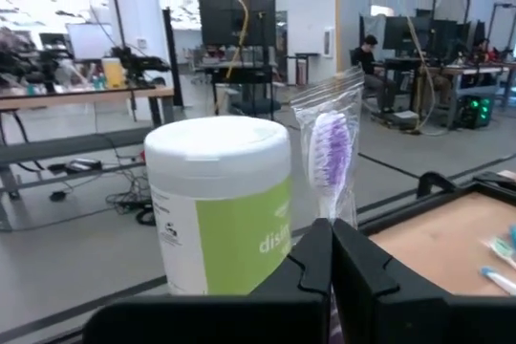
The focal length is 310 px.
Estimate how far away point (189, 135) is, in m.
0.219
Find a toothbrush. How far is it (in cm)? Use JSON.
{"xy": [503, 249], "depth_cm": 42.4}
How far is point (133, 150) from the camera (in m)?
2.659
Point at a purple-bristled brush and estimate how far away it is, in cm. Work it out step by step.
Position in the image: (331, 141)
Endpoints: (325, 216), (333, 112)
Size in the image = sqrt((333 - 325)**2 + (216 - 112)**2) = 104 px
True size ~ 3.7 cm
Distance = focal length * true size / size in the image = 310 * 3.7 / 104 = 11.0 cm
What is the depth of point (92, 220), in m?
2.189
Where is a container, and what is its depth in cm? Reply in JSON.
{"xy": [218, 161], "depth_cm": 19.0}
